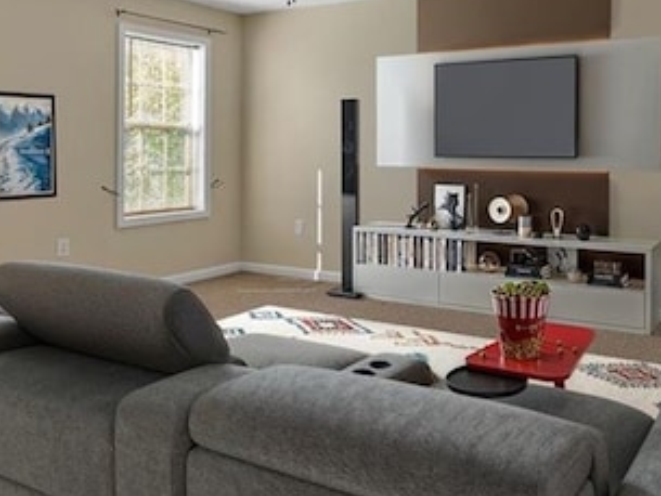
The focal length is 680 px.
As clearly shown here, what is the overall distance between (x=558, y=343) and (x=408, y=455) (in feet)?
5.09

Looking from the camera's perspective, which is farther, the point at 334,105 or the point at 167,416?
the point at 334,105

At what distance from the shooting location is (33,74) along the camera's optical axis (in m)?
5.20

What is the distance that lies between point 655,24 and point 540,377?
3.18m

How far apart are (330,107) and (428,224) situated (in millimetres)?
1481

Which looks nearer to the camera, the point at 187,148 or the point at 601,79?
the point at 601,79

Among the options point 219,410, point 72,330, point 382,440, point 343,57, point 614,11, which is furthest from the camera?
point 343,57

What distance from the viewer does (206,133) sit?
649 centimetres

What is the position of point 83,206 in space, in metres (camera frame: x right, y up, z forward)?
(-1.81, 0.34, 5.63)

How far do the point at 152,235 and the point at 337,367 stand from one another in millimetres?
4034

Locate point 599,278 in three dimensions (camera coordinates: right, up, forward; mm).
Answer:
(1828, -218, 4428)

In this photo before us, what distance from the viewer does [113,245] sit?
19.2ft

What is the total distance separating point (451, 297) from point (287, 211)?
209cm

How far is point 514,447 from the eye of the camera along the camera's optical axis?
3.68 ft

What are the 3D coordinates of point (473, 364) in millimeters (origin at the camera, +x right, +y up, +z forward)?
(503, -404, 2372)

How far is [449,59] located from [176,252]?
2924 millimetres

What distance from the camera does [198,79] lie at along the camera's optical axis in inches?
253

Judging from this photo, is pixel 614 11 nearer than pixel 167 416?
No

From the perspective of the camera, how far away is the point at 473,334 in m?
4.46

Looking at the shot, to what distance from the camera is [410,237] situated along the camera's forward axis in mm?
5344

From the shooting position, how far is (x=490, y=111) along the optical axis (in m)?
4.99

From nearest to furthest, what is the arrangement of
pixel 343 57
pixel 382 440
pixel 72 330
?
pixel 382 440
pixel 72 330
pixel 343 57

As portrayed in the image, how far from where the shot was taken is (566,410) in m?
1.89
